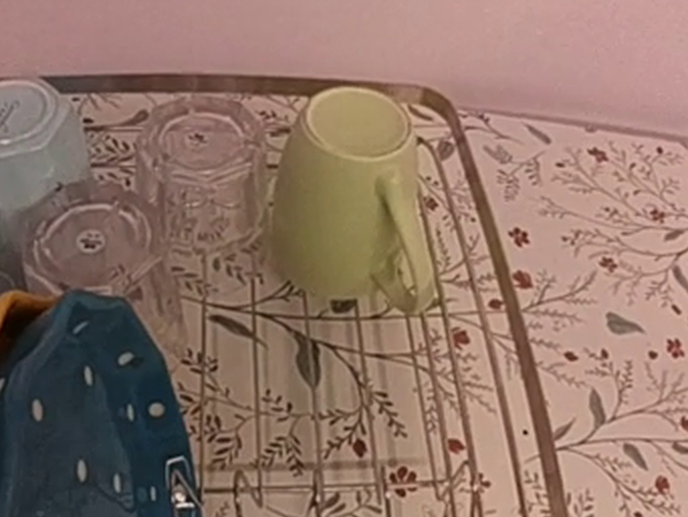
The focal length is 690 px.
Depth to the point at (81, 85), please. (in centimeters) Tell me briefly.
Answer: It's about 52.3 centimeters away.
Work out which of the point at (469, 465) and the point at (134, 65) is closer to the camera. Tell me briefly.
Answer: Pretty sure it's the point at (469, 465).
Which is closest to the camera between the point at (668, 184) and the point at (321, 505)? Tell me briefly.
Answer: It's the point at (321, 505).
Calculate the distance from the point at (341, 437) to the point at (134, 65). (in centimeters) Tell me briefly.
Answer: The distance is about 34.3 centimeters.
